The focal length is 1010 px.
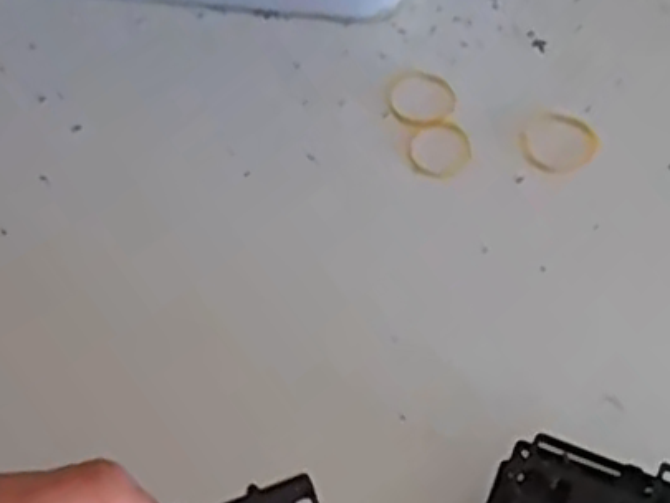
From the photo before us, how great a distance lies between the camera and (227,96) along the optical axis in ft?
1.52

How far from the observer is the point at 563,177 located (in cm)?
43.1

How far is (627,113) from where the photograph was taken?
447 mm

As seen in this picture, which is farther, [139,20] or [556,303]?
[139,20]

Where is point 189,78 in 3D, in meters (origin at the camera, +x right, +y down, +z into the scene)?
(-0.064, -0.077, 0.471)

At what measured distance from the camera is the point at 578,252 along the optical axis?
408 mm

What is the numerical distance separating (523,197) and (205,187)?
0.13 m

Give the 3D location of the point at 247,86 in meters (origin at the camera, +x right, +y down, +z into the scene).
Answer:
(-0.038, -0.073, 0.466)

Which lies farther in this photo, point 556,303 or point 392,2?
point 392,2

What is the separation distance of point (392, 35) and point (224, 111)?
0.09 meters

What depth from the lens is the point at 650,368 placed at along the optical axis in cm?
38.0

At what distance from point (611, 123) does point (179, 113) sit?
0.19m

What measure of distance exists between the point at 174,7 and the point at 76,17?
4.4cm

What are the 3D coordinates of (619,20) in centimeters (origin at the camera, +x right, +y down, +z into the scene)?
(14.0, -11.3, 49.0)

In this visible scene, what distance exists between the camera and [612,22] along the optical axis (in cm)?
48.9

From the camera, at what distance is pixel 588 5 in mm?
498

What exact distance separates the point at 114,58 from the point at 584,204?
22.3 centimetres

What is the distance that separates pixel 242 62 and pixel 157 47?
0.04 meters

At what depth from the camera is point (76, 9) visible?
0.49 m

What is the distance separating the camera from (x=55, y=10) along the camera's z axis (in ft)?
1.62
